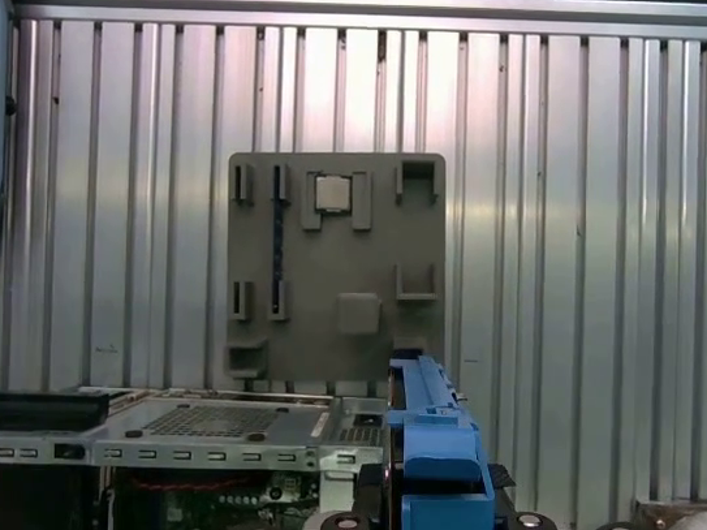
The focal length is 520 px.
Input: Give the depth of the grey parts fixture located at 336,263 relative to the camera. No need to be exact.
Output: 19 inches
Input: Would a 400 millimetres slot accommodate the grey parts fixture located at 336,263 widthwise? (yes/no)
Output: Yes
